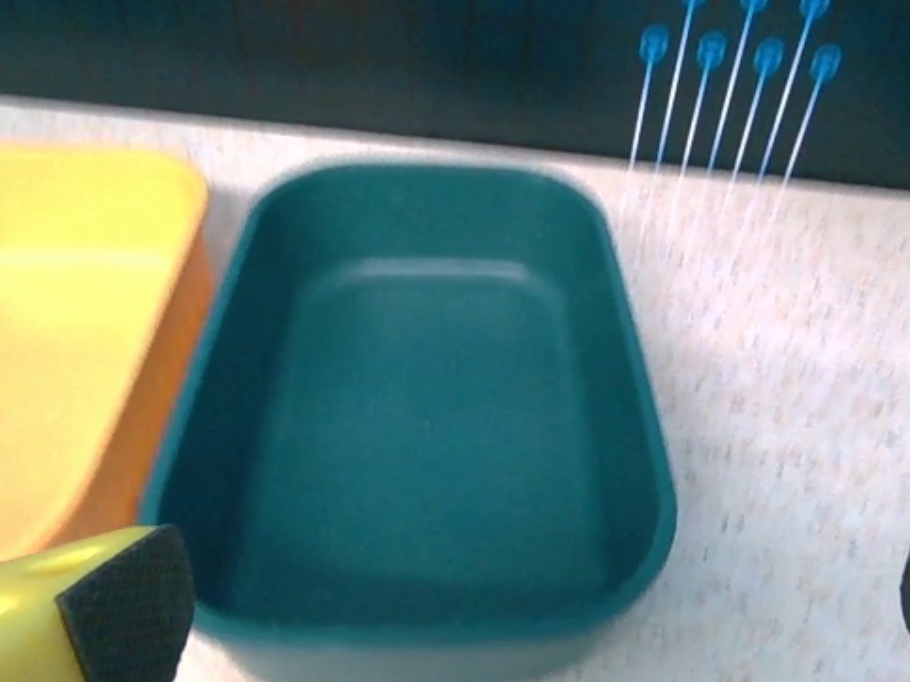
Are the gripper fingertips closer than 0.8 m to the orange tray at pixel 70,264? Yes.
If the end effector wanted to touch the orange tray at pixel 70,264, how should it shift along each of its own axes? Left by 0.246 m, down by 0.085 m and forward by 0.280 m.
